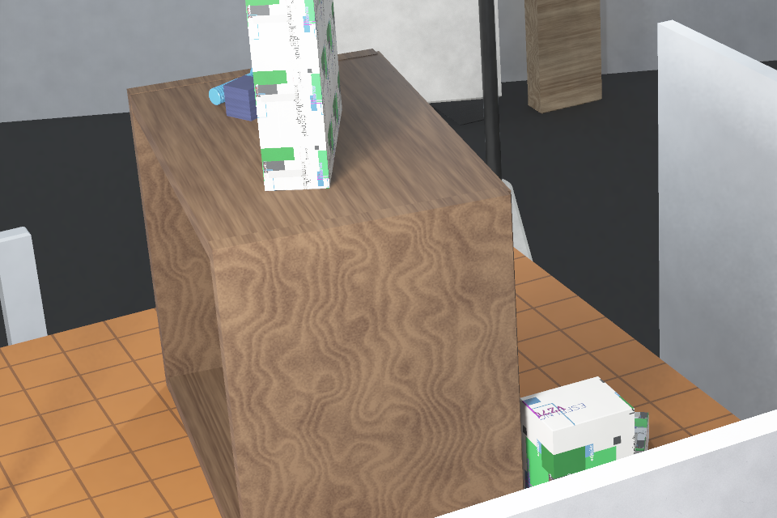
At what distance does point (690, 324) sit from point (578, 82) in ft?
9.14

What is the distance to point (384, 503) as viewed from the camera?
5.116 feet

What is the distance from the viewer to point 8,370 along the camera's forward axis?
1.94 metres

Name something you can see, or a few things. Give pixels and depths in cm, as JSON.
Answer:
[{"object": "cube", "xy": [240, 98], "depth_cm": 165.6}]

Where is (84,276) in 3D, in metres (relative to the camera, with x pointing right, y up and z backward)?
(-0.688, -0.039, -4.304)

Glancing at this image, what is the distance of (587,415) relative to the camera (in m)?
1.55

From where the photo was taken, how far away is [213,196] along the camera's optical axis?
4.972ft

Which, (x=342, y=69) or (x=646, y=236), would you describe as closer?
(x=342, y=69)

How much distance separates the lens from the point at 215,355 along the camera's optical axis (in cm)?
187.3

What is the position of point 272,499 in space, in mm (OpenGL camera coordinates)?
(-93, -193, -1526)

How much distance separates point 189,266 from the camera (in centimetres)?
182.7

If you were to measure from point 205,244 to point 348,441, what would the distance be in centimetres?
20.4

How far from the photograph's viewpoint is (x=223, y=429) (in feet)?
5.81

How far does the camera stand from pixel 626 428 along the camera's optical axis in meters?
1.56

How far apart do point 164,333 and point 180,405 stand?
76 millimetres

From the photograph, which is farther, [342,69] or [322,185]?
[342,69]

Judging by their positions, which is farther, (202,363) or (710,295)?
(710,295)

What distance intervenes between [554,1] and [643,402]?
321.3 cm
